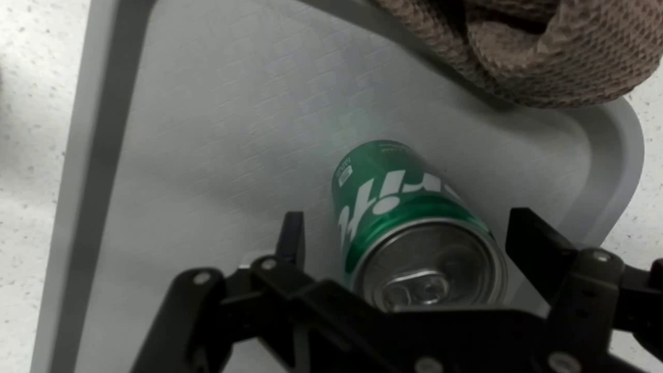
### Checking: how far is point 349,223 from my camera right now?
14.6 cm

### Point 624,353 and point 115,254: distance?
36.7 cm

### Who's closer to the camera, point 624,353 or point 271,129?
point 271,129

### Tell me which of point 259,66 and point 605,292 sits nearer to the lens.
point 605,292

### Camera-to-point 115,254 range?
23.3 cm

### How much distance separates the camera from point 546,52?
12.6 cm

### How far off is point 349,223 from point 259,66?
10.5 cm

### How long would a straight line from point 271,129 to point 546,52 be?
13.7 cm

